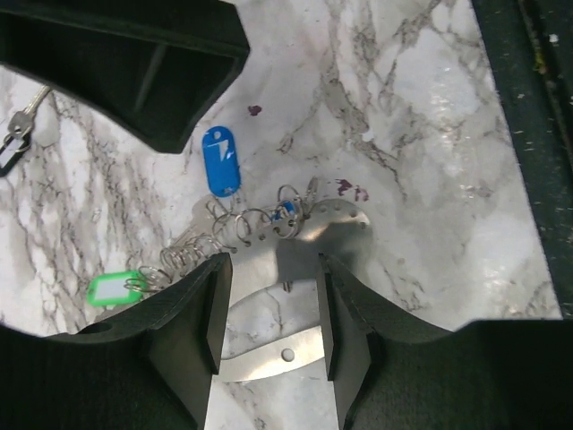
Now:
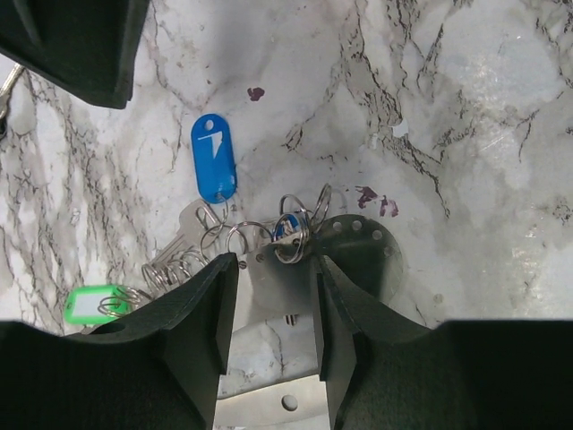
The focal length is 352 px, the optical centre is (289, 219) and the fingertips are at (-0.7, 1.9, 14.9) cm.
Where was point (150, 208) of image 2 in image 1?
[166, 204]
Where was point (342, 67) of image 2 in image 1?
[322, 90]
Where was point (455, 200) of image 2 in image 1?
[409, 186]
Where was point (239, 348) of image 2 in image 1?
[244, 314]
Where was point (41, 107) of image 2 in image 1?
[65, 122]
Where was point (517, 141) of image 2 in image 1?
[451, 142]
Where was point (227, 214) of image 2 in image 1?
[234, 205]
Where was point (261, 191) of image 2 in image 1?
[261, 186]
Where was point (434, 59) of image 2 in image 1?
[391, 84]
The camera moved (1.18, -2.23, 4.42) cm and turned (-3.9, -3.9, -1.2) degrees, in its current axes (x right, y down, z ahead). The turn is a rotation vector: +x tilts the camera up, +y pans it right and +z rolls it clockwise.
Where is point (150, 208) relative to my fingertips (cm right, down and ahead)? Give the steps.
In image 1: (166, 204)
Lens distortion: small
Without the rotation = (166, 204) rotated by (3.9, 3.9, 1.2) degrees = (192, 178)
Parallax in x = 192 − 150 = 42 px
Pixels from centre = 192 − 289 = -97 px
Depth = (focal length × move right − pixels from centre × move ahead) / parallax = (352 × 1.18 − (-97) × 4.42) / 42 = (415.36 − (-428.74)) / 42 = 844.1 / 42 = 20.1 cm
Right of the camera = (x − centre x) × depth / focal length = (150 − 289) × 20.1 / 352 = -7.9 cm
Down from the camera = (y − centre y) × depth / focal length = (208 − 219) × 20.1 / 352 = -0.6 cm
From the fingertips = (right, down, depth) − fingertips = (-7.9, -0.6, 20.1) − (-0.7, 1.9, 14.9) = (-7.2, -2.5, 5.2) cm
Would the fingertips close on that exact spot? no
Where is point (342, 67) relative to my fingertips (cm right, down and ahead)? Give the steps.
In image 1: (322, 90)
Lens distortion: small
Without the rotation = (322, 90) rotated by (3.9, 3.9, 1.2) degrees = (351, 62)
Parallax in x = 351 − 342 = 9 px, too small to triangulate
Estimated depth ≈ 16.8 cm
Right of the camera = (x − centre x) × depth / focal length = (342 − 289) × 16.8 / 352 = 2.5 cm
Down from the camera = (y − centre y) × depth / focal length = (67 − 219) × 16.8 / 352 = -7.3 cm
From the fingertips = (right, down, depth) − fingertips = (2.5, -7.3, 16.8) − (-0.7, 1.9, 14.9) = (3.2, -9.2, 1.9) cm
Would the fingertips close on that exact spot? no
